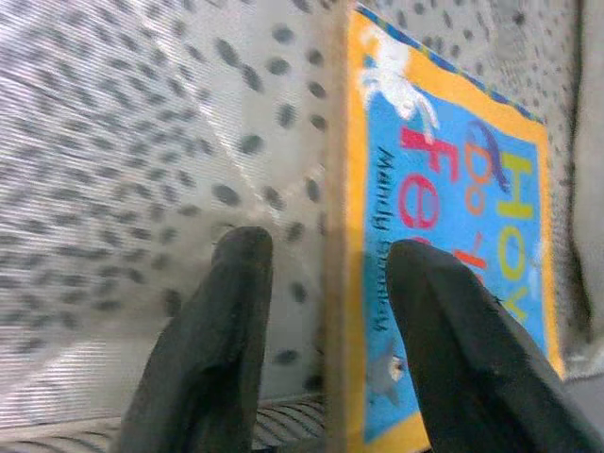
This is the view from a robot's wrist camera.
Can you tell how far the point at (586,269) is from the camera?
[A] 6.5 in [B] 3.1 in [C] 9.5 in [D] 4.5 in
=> C
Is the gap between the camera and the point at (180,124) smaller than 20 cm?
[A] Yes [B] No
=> A
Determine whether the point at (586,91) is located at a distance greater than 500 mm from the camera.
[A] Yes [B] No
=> B
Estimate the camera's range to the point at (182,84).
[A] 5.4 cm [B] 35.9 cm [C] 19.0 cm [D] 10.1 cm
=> D
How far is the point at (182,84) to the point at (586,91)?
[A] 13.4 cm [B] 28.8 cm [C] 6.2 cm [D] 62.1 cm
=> B
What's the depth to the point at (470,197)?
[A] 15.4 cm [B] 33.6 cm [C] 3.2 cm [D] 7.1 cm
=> A
